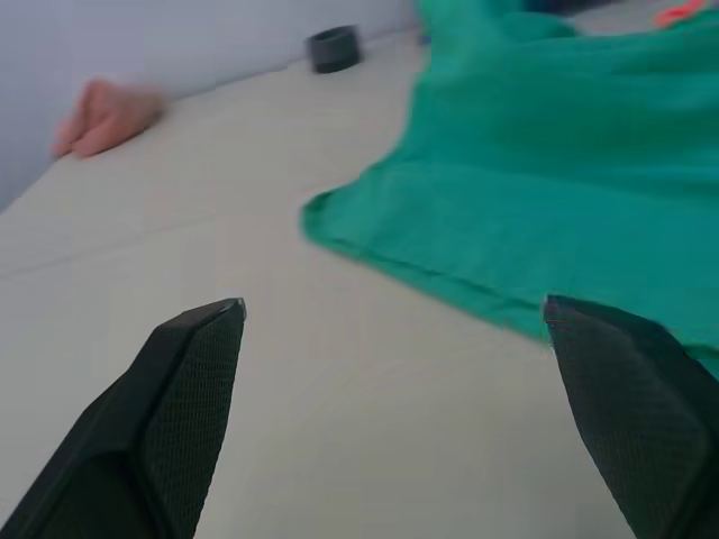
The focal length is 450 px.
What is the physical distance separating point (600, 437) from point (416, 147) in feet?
0.748

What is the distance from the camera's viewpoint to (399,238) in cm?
22.8

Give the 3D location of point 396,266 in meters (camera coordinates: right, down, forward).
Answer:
(0.018, -0.003, 0.213)

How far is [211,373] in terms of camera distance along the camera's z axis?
8.1 centimetres

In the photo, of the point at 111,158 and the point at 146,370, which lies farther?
the point at 111,158

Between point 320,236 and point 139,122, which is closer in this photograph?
point 320,236

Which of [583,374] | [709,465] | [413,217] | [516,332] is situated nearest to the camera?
[709,465]

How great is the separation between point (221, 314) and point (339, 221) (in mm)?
170

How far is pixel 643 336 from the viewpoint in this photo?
2.79 inches

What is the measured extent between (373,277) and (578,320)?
0.129 metres

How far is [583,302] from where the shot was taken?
9.1 cm

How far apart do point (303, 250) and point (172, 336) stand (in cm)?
17.0

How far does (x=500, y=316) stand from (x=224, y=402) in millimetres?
119

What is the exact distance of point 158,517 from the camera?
0.063m

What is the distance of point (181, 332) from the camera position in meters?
0.075

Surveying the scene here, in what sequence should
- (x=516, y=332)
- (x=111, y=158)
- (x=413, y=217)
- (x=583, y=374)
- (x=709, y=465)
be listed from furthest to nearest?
(x=111, y=158), (x=413, y=217), (x=516, y=332), (x=583, y=374), (x=709, y=465)

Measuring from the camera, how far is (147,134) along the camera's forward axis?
20.74 inches

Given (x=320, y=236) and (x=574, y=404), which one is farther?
(x=320, y=236)

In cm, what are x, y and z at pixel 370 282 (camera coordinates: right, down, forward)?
(0.6, 0.4, 20.8)

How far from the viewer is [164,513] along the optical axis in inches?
2.50

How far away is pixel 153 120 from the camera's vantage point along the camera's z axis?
0.576 meters

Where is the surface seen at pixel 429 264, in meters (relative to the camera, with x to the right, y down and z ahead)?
(0.034, -0.004, 0.208)

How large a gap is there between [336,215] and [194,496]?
0.200 metres
